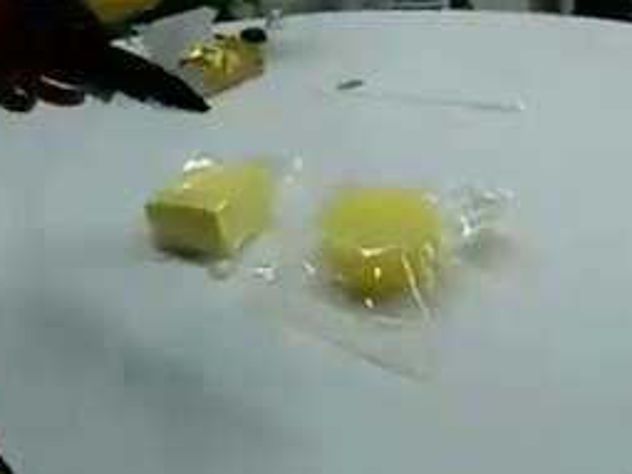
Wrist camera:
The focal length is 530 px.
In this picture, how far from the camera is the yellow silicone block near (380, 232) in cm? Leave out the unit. 31.8
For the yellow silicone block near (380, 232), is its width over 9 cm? No
